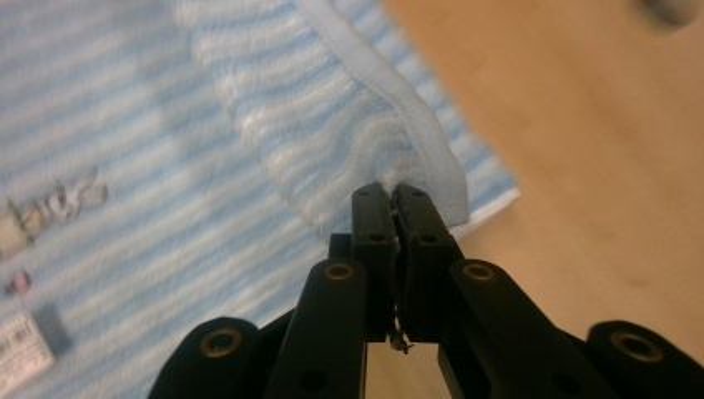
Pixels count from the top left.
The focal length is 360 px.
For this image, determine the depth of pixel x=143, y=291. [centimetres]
about 18.0 cm
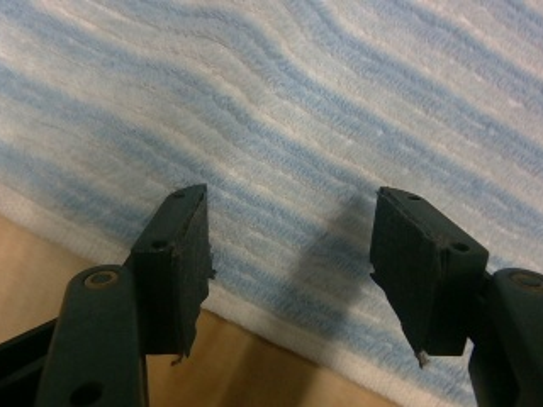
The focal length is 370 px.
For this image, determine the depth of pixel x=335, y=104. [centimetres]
about 12.4 cm
